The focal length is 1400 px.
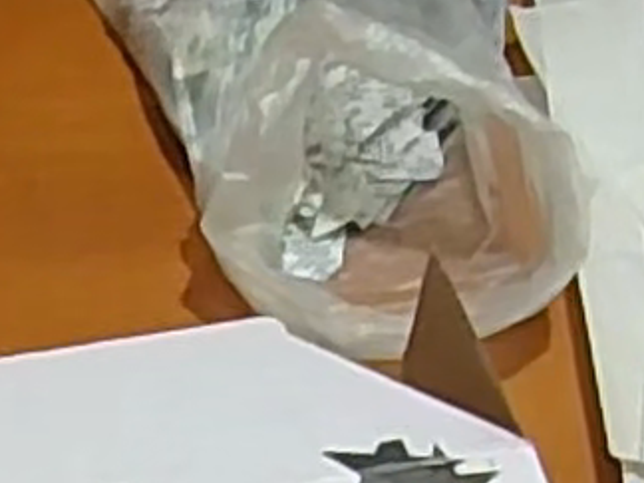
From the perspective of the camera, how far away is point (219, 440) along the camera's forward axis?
0.432 m

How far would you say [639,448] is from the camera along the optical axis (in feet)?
1.919

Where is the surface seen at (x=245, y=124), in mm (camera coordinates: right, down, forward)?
(-34, -52, 621)

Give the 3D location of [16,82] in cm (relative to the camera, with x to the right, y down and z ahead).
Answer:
(-15.7, -8.2, 71.2)

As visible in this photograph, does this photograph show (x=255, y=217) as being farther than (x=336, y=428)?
Yes

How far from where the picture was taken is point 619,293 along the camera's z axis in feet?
2.084

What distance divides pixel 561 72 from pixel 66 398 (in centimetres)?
36.9

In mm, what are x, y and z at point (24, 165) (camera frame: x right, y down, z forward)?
(-148, -38, 686)

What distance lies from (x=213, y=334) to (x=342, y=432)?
0.063 m

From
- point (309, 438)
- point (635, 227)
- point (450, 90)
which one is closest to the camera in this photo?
point (309, 438)

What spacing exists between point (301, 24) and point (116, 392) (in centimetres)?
21.7

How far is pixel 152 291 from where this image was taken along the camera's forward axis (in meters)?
0.644

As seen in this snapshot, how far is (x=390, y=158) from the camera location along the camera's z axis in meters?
0.679

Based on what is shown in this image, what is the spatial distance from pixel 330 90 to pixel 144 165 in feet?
0.326

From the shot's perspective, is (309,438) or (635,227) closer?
(309,438)

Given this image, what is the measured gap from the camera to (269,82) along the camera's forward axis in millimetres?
607

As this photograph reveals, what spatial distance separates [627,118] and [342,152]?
0.145 metres

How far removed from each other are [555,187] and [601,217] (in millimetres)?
60

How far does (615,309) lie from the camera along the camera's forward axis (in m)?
0.629

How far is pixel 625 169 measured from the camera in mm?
683

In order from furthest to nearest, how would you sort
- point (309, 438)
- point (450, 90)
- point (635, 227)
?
1. point (635, 227)
2. point (450, 90)
3. point (309, 438)

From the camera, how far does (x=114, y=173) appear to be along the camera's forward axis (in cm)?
68.5

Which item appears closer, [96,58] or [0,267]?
[0,267]
